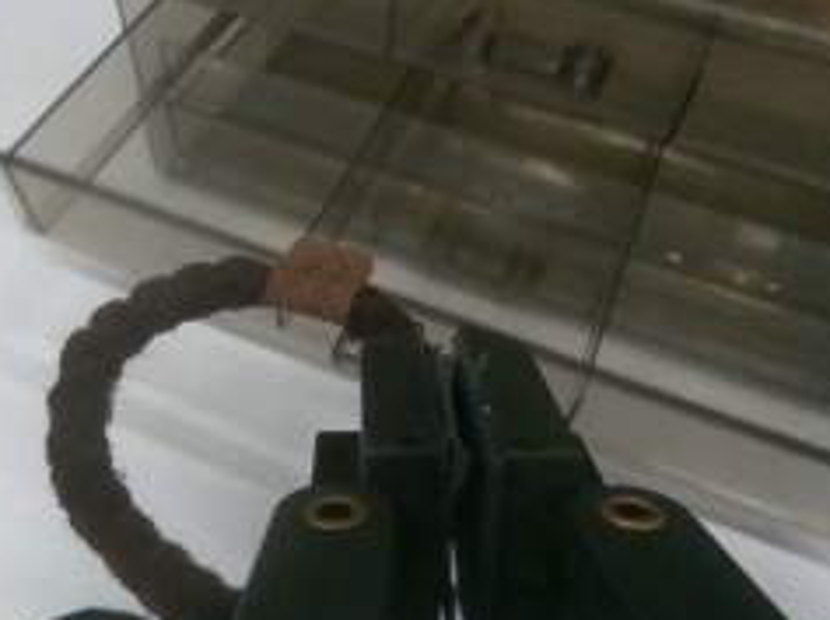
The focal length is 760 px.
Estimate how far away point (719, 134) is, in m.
0.169
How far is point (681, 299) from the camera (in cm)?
23.7
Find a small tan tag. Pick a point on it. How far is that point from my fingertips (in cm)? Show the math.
Where the fingertips would meet: pixel (423, 397), depth ≈ 11.2 cm
Small tan tag: pixel (316, 281), depth ≈ 10.2 cm
Ahead = object depth - fingertip depth = 10.2 - 11.2 = -1.0 cm
Right of the fingertips ≈ -1.5 cm
Down from the fingertips ≈ -1.6 cm
Distance = sqrt(ahead^2 + right^2 + down^2) = sqrt((-1.0)^2 + (-1.5)^2 + (-1.6)^2) = 2.4 cm
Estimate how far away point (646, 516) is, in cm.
7.2
